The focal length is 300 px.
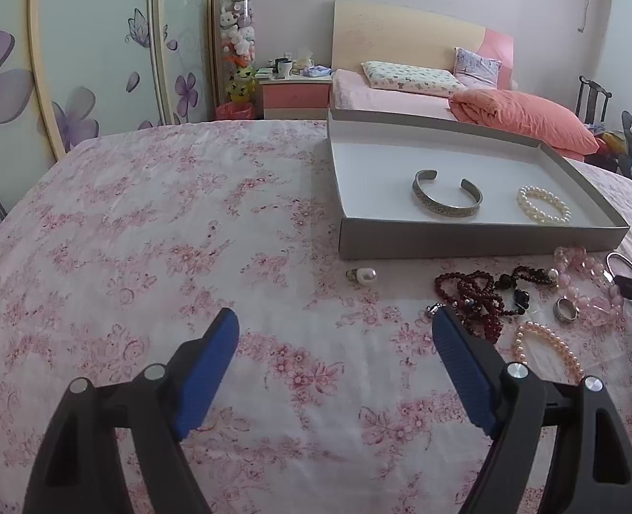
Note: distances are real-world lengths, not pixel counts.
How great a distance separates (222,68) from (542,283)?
219.7cm

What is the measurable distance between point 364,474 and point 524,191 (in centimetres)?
29.7

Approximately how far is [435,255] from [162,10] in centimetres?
156.0

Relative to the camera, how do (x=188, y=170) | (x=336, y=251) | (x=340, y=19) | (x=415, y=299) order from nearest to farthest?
(x=415, y=299) → (x=336, y=251) → (x=188, y=170) → (x=340, y=19)

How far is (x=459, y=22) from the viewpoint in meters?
1.46

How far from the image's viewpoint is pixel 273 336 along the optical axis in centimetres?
15.4

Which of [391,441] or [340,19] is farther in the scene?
[340,19]

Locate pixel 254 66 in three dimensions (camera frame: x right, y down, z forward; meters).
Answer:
(-0.475, -1.370, 1.796)

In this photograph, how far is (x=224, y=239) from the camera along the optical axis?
20.5 cm

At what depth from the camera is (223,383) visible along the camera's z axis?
5.25 inches

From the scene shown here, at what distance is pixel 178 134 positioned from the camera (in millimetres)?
343

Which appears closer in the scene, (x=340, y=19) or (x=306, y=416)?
(x=306, y=416)

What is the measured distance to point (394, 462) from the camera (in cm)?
10.7

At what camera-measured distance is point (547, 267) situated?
0.615ft

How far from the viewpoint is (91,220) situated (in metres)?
0.22

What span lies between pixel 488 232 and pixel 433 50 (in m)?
2.20

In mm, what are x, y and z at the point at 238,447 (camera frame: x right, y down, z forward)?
(-36, 87, 111)

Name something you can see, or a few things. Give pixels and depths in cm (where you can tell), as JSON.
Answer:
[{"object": "small pearl earring", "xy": [362, 276], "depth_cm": 17.6}, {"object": "silver cuff", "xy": [448, 199], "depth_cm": 24.3}, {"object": "pink pearl strand", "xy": [549, 348]}, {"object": "silver ring", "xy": [567, 310]}, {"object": "white pearl bracelet", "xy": [543, 205]}, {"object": "grey tray", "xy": [482, 243], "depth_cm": 18.2}]
